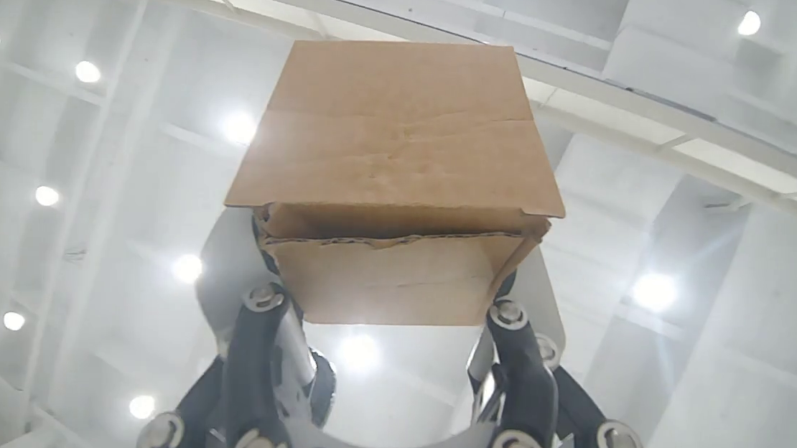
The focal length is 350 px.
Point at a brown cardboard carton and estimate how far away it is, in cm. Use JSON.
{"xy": [394, 174], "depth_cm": 8.7}
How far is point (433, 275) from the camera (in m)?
0.106
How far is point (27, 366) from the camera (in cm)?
579.5
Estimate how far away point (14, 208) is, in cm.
617.3
